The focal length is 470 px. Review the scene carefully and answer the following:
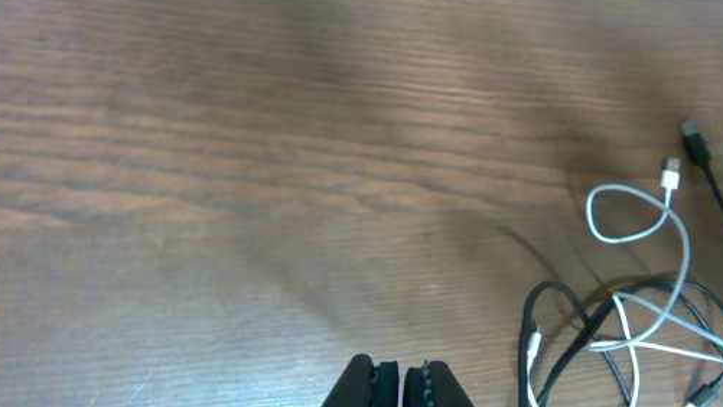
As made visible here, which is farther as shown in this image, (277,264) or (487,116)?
(487,116)

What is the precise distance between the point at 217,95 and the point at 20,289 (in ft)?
0.50

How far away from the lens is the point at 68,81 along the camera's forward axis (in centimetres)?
28.7

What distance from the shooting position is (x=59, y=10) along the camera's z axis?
11.49 inches

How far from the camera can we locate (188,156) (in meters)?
0.30

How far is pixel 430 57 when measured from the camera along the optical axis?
1.132 feet

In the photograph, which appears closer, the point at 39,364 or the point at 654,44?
the point at 39,364

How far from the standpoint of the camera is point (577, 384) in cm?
33.8

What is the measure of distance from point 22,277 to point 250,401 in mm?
143

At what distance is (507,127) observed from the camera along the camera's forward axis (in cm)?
35.2

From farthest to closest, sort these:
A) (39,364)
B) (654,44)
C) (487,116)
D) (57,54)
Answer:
(654,44) > (487,116) > (57,54) > (39,364)

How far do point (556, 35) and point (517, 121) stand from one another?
8.7cm

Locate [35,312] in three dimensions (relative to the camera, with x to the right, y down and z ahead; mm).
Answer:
(-177, 60, 267)

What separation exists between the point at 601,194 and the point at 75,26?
1.253ft

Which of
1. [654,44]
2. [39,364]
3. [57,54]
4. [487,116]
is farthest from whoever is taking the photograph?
[654,44]

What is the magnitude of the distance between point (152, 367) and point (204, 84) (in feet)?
0.57

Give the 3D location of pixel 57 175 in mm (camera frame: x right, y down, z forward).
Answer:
(-172, -16, 279)

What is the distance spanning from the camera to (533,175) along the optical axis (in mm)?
352

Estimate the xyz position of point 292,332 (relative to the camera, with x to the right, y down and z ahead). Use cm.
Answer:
(-4.3, 8.1, 29.7)

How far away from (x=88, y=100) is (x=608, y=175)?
372 millimetres

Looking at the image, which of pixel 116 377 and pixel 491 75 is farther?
pixel 491 75

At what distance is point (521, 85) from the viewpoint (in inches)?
14.19

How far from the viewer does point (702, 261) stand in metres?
0.38
